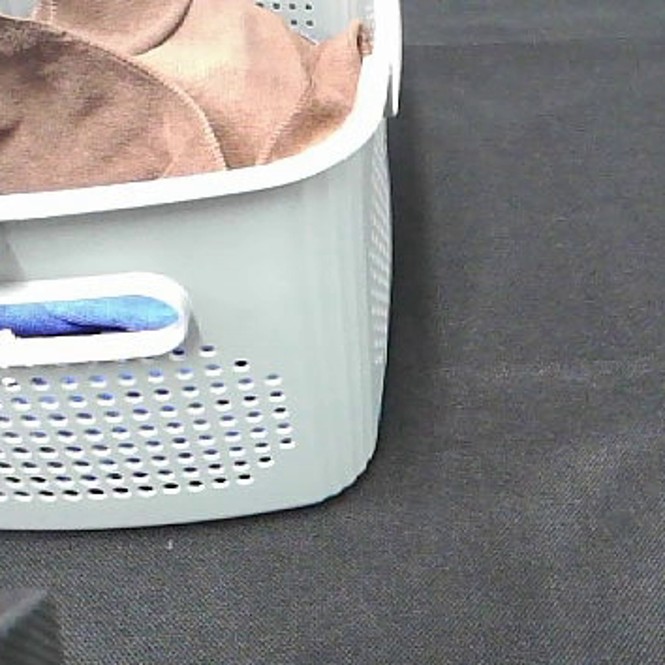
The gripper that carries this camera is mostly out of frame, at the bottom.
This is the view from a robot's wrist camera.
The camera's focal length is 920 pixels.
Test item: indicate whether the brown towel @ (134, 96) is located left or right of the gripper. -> Pretty sure it's left.
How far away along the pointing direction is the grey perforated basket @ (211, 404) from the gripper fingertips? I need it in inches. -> It's 9.0 in.
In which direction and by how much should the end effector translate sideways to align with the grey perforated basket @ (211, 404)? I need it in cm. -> Something like 8.0 cm to the left.
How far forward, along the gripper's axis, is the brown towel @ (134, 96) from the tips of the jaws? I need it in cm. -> 38.2 cm more.
